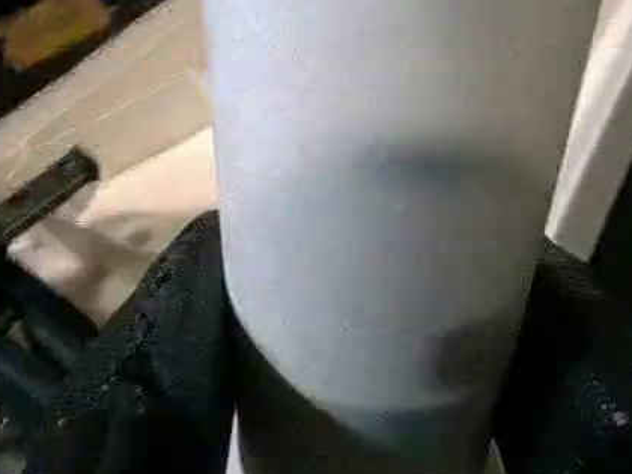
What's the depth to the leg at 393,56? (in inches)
2.0 in
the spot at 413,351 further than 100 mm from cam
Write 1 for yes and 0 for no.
0
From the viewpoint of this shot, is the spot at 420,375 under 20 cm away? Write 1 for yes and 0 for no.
1
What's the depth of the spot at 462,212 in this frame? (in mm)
58 mm
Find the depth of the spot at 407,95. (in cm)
5.1 cm
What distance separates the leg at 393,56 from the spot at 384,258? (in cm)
2.0 cm
